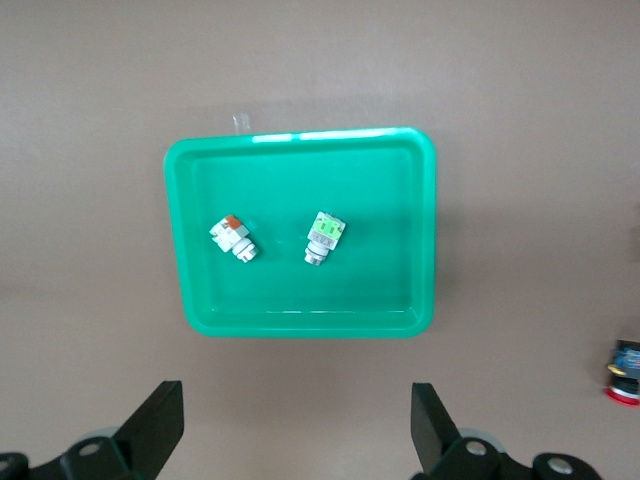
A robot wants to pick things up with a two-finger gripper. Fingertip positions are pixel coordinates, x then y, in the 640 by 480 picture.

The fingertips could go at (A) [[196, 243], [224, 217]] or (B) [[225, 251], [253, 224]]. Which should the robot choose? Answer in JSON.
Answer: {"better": "B", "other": "finger_hits_object"}

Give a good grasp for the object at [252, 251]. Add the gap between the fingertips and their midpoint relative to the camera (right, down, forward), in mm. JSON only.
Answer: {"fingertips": [[220, 252], [252, 217]], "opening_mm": 68, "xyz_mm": [-115, -12, 513]}

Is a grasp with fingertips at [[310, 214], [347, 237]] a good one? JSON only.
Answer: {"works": true}

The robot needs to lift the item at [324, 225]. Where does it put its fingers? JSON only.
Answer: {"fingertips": [[303, 228], [342, 247]]}

